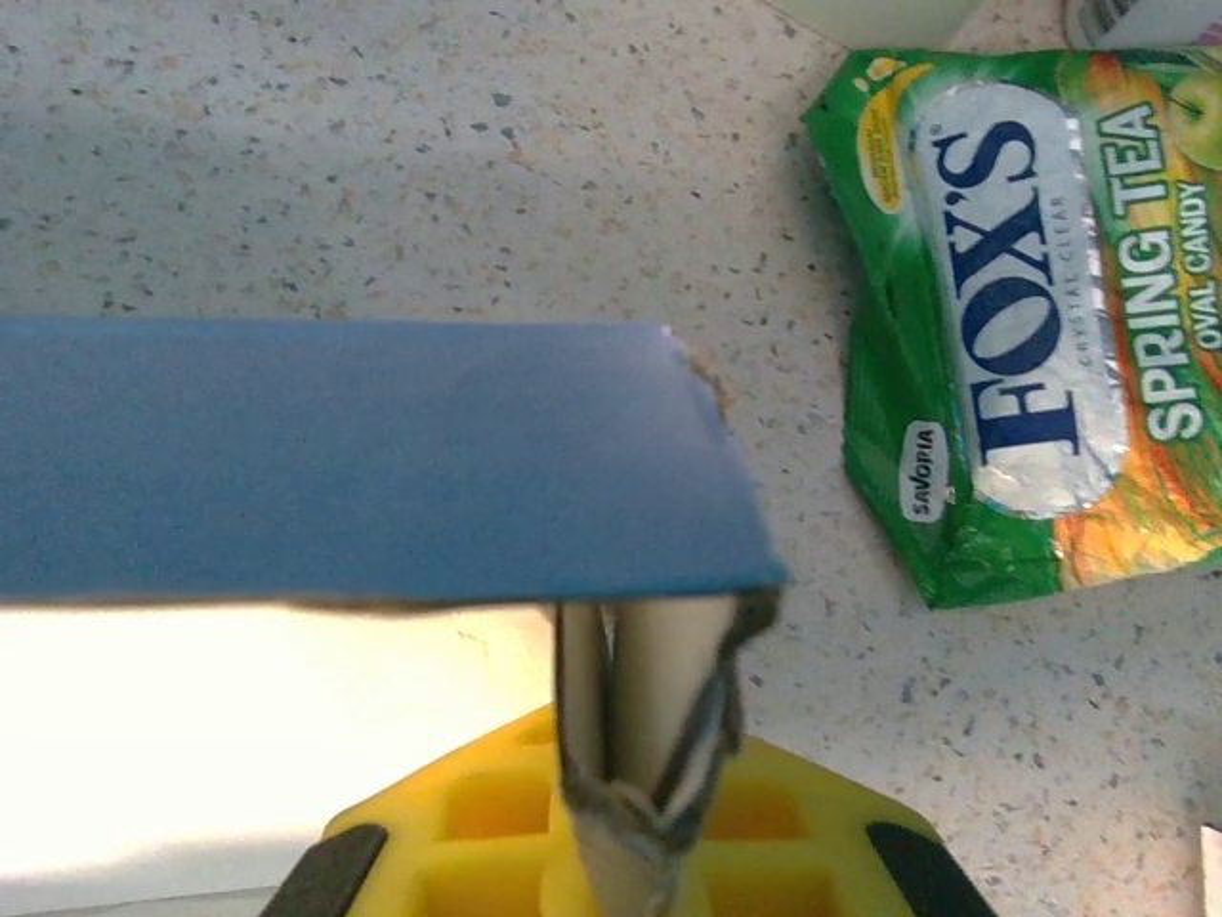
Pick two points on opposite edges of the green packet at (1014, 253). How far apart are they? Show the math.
Real size ≈ 12.3 cm
Edge pixels: (1014, 56), (1014, 598)
Size in pixels = 598 - 56 = 542 px
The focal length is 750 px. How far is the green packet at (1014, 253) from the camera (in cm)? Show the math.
Depth = focal length · real size / size in pixels = 750 · 12.3 / 542 = 17.0 cm
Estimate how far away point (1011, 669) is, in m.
0.169
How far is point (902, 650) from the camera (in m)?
0.167
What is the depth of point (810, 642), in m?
0.164
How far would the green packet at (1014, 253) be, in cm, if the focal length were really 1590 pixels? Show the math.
Depth = focal length · real size / size in pixels = 1590 · 12.3 / 542 = 36.1 cm
